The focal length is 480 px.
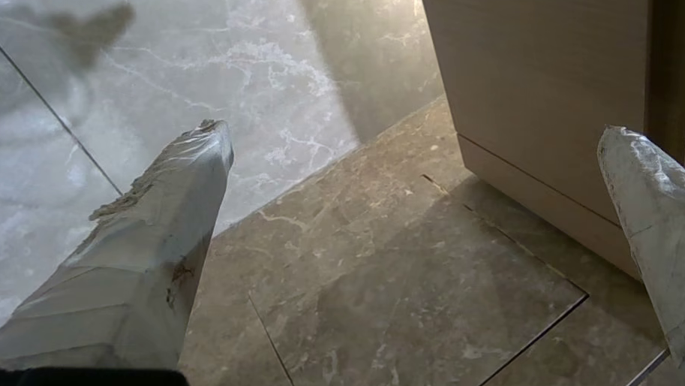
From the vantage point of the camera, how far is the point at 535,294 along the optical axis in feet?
1.659

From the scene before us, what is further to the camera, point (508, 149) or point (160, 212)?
point (508, 149)

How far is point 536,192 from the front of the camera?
532 millimetres

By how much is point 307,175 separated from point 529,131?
1.339ft

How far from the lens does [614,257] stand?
0.480m

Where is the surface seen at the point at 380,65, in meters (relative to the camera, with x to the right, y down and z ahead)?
(0.063, -0.208, 0.776)

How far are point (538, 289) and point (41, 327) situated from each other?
1.684 feet

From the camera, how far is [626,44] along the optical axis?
1.049ft

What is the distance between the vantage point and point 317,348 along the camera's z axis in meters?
0.560

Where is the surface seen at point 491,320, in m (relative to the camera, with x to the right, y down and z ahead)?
(0.157, 0.133, 0.503)

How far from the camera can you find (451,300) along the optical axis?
0.540 metres

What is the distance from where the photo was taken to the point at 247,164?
2.445ft

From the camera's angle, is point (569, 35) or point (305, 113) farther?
point (305, 113)

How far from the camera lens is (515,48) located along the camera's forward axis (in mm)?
423

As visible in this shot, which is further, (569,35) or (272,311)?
(272,311)

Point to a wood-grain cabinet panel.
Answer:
[541,45]

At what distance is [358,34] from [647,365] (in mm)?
567

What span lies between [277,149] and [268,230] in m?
0.125
